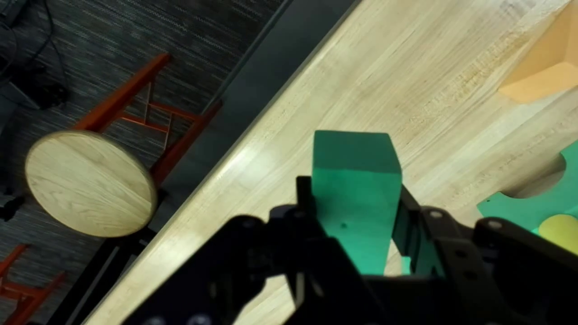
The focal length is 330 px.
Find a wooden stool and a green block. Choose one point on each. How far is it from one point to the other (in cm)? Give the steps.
Wooden stool: at (91, 184), depth ≈ 86.3 cm
Green block: at (356, 178), depth ≈ 14.0 cm
Gap in the image plane ≈ 54.5 cm
Depth gap = 86.3 - 14.0 = 72.3 cm
Straight-line distance = √(gap in the image plane² + depth gap²) = √(54.5² + 72.3²) = 90.5 cm
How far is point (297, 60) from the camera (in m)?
1.305
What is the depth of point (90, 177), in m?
0.851
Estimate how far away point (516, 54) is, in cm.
35.1
